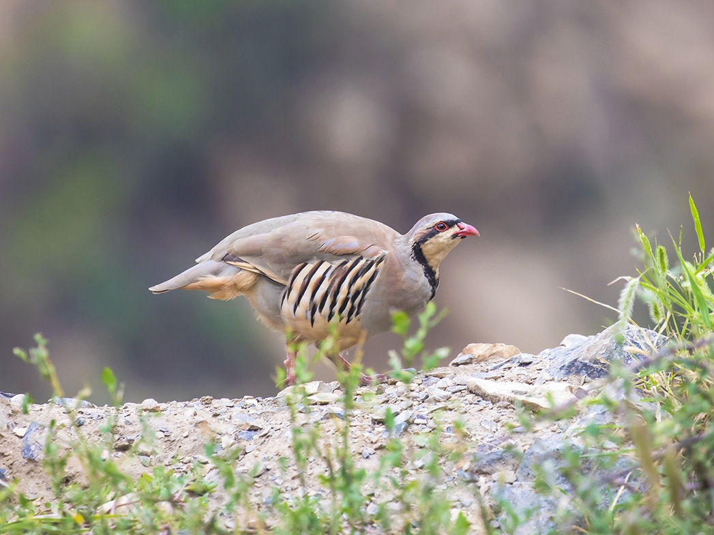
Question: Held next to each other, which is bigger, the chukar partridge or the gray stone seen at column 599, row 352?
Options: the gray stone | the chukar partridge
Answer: the chukar partridge

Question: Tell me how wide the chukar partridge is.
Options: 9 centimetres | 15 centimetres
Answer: 15 centimetres

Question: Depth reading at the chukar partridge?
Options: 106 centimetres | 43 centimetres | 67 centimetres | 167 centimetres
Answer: 106 centimetres

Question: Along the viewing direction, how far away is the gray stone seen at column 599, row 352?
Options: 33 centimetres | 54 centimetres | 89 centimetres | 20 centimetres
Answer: 89 centimetres

